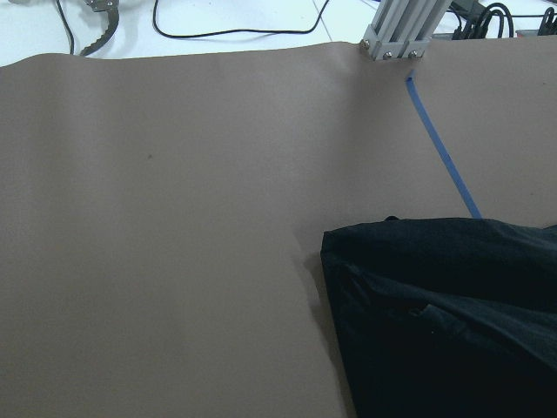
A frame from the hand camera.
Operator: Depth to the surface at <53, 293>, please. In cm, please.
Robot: 28.2 centimetres.
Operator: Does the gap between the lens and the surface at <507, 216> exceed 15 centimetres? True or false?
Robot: True.
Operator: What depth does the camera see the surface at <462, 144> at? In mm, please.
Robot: 413 millimetres.
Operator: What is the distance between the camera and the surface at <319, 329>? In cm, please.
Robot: 30.3 centimetres.
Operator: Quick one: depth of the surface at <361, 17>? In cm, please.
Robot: 64.9 centimetres.
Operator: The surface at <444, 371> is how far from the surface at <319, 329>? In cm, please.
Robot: 9.0 centimetres.
